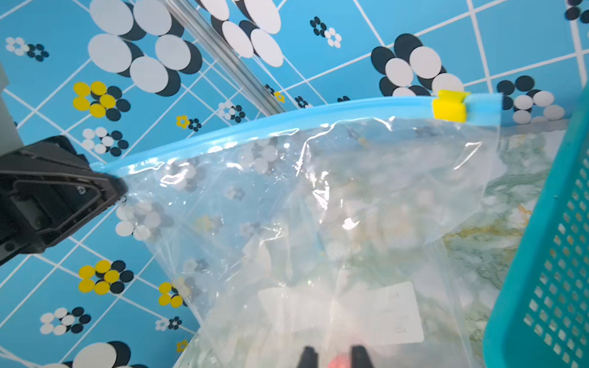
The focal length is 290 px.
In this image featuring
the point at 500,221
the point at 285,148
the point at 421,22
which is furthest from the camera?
the point at 421,22

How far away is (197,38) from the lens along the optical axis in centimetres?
79.1

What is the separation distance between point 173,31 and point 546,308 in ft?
2.86

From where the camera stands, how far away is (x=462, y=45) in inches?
15.58

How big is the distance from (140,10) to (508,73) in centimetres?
77.9

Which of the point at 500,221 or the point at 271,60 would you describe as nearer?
the point at 500,221

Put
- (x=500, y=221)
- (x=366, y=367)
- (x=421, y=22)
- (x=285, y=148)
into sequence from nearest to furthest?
(x=366, y=367) < (x=285, y=148) < (x=500, y=221) < (x=421, y=22)

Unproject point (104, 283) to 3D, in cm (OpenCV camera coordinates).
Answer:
(-42.8, 21.2, 70.0)

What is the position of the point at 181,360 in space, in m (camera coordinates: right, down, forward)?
(-0.251, 0.372, 0.665)

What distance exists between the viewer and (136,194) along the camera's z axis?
23.2cm

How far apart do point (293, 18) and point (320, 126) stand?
1.573 ft

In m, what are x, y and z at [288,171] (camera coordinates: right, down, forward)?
(-0.002, -0.008, 0.204)

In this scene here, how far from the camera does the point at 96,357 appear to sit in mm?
693

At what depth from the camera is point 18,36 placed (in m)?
0.65

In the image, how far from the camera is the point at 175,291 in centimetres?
76.4

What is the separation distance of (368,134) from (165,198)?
0.16 meters

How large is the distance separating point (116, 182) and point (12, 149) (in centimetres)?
8.8

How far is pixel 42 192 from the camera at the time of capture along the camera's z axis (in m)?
0.24

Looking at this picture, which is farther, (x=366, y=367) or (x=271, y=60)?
(x=271, y=60)

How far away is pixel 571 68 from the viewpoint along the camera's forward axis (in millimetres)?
324

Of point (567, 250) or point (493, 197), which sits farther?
point (493, 197)

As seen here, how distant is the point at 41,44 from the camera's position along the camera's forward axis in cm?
66.3
